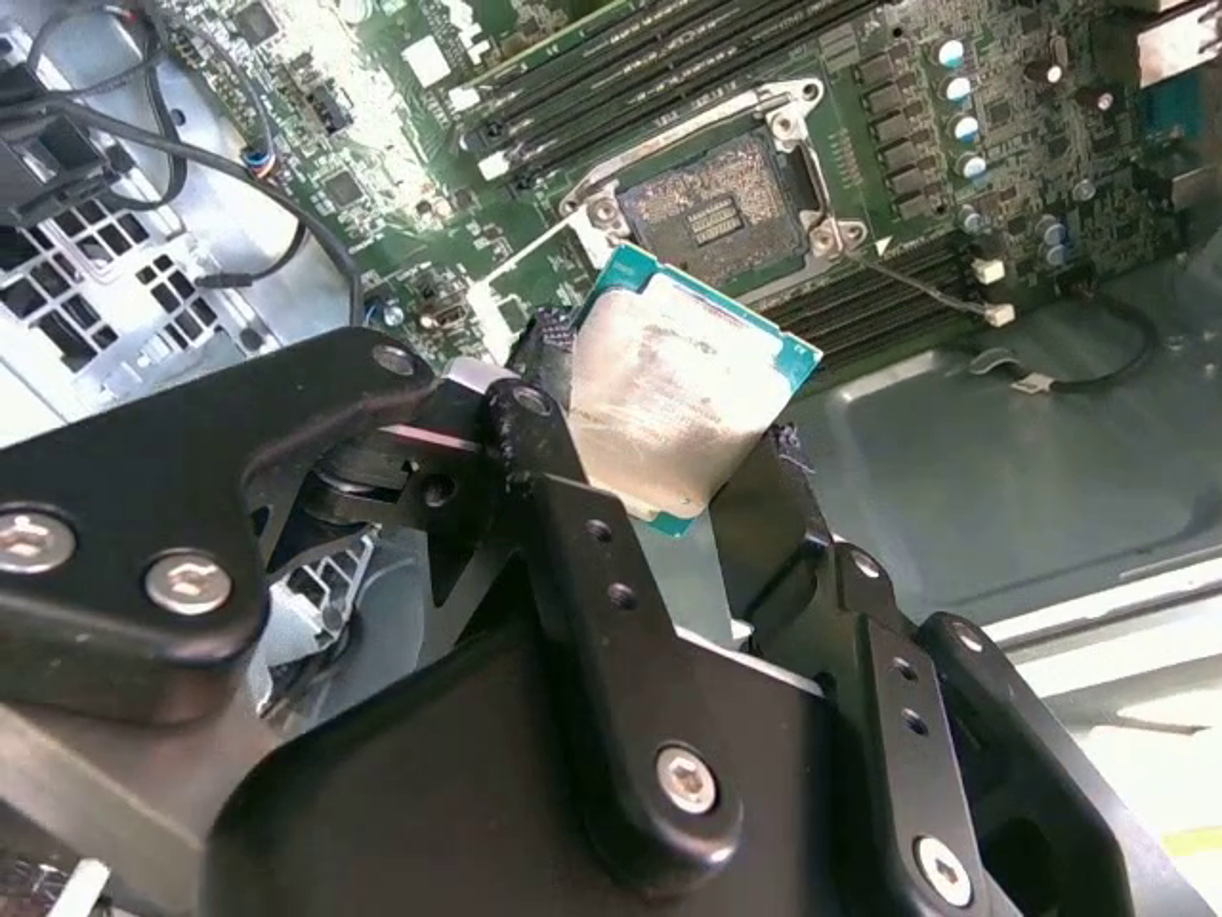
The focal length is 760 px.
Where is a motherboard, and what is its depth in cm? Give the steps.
Pixel: (978, 148)
Edges: (289, 187), (1192, 187)
Size in pixels = 1192 − 289 = 903 px
Physical size ≈ 32.1 cm
Distance = focal length × physical size ÷ size in pixels = 760 × 32.1 ÷ 903 = 27.0 cm
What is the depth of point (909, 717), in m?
0.085
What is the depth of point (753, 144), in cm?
27.0
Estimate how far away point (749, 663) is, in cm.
9.0
